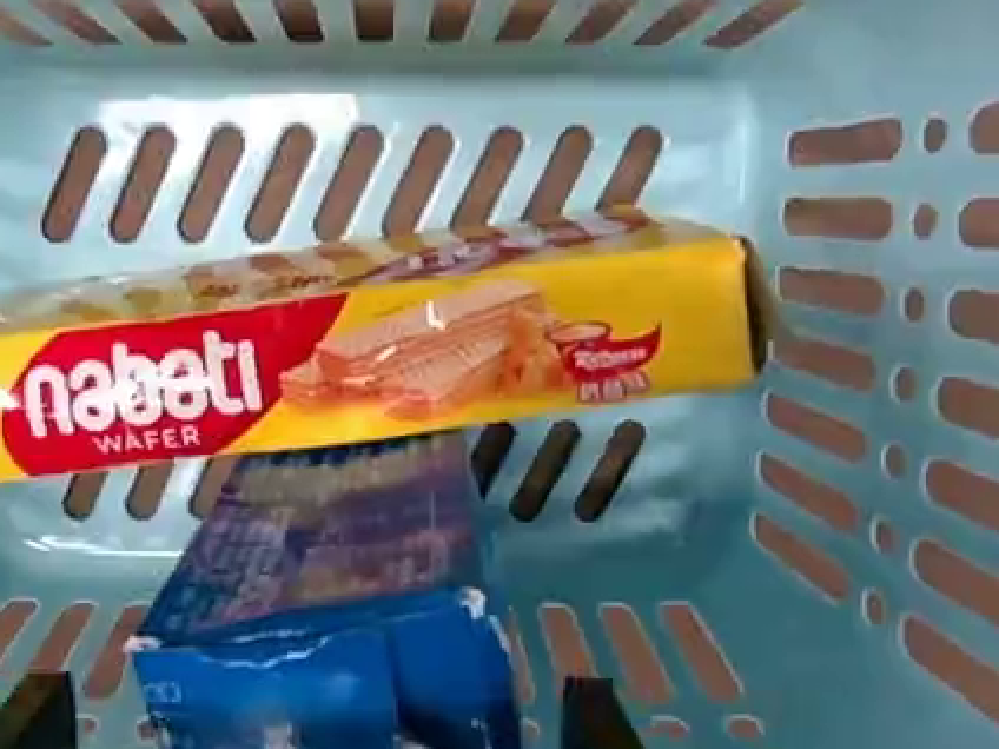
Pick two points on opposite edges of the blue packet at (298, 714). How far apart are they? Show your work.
Actual size ≈ 5.3 cm
Edges: (158, 736), (512, 682)
Size in the image = √((512 - 158)² + (736 - 682)²) = 358 px
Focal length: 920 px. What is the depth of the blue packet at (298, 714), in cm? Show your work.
Distance from the camera = focal length · actual size / size in the image = 920 · 5.3 / 358 = 13.6 cm
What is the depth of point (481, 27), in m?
0.239
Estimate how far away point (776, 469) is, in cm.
27.8
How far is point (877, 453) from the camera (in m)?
0.229
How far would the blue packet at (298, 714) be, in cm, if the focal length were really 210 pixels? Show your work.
Distance from the camera = focal length · actual size / size in the image = 210 · 5.3 / 358 = 3.1 cm
